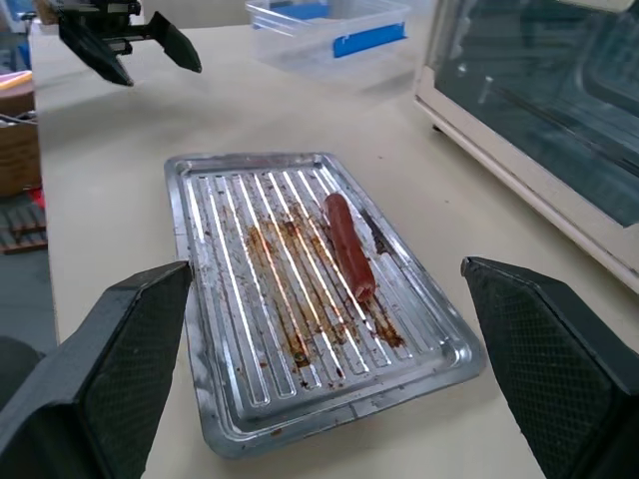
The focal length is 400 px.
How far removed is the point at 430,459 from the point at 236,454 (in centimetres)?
8.3

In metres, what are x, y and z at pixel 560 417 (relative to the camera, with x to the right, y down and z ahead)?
(0.041, 0.030, 0.065)

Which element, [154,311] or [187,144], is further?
[187,144]

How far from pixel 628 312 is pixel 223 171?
0.963 feet

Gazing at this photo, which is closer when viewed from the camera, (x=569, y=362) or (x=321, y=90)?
(x=569, y=362)

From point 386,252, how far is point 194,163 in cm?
16.7

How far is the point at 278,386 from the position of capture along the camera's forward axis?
0.610 ft

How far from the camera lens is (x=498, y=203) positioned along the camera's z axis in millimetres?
326

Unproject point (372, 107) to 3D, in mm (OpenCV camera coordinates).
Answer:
(68, -155, 462)

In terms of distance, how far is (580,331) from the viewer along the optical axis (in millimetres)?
63

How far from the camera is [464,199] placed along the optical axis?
1.082 feet

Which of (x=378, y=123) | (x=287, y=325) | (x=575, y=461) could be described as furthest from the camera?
(x=378, y=123)

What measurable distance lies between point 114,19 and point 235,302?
11.29 inches

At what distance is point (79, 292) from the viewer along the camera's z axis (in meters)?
0.232

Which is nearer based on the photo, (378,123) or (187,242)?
(187,242)

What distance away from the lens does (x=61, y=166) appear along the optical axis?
12.96 inches

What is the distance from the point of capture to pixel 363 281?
22.9cm

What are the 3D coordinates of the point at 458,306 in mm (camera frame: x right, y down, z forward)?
(87, 41, 236)

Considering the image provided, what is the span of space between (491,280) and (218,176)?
0.835 ft

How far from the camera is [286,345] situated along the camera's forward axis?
0.203 meters

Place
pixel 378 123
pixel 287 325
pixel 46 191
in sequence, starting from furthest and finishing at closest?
pixel 378 123, pixel 46 191, pixel 287 325

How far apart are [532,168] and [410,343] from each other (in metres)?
0.176

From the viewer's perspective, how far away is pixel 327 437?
174 mm
